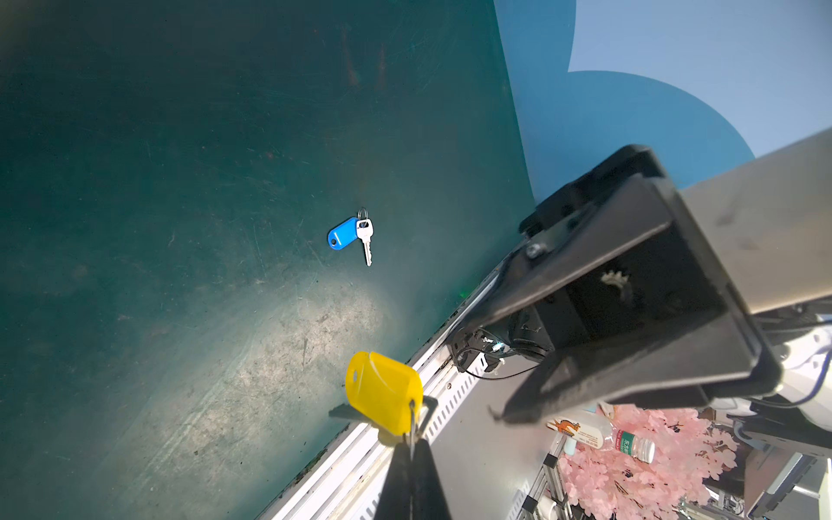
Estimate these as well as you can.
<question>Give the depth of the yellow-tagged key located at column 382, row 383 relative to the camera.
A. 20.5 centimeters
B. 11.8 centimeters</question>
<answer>B</answer>
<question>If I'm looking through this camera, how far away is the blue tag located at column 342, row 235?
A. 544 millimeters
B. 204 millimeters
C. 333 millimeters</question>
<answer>C</answer>
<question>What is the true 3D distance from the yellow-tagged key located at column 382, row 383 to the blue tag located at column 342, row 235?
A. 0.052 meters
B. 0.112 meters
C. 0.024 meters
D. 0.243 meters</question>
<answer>D</answer>
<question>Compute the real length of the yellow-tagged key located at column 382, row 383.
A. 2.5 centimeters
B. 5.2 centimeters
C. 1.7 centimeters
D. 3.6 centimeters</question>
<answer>D</answer>
